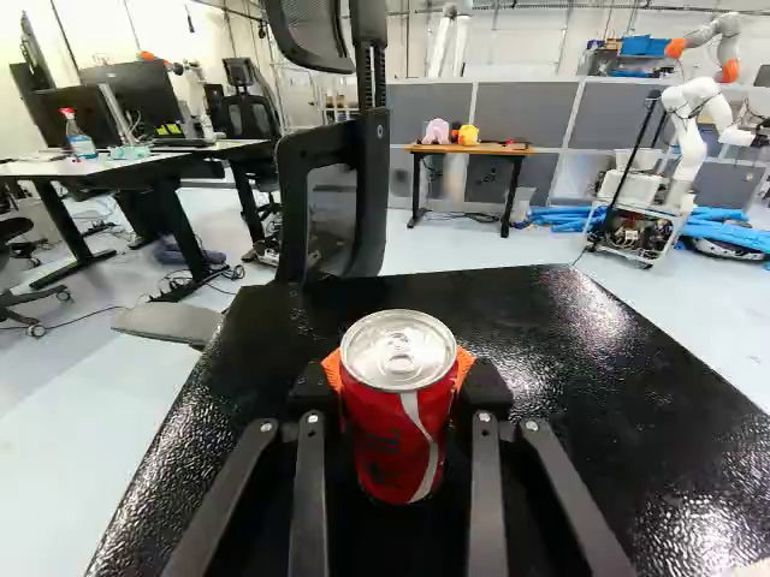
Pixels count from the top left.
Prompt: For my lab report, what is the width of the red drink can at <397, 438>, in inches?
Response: 2.0 in

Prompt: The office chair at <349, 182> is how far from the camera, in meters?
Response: 0.539 m

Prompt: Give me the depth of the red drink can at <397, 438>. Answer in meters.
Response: 0.136 m

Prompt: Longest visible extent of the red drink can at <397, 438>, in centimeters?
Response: 11.1 cm

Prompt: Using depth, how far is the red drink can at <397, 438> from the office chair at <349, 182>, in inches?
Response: 19.8 in

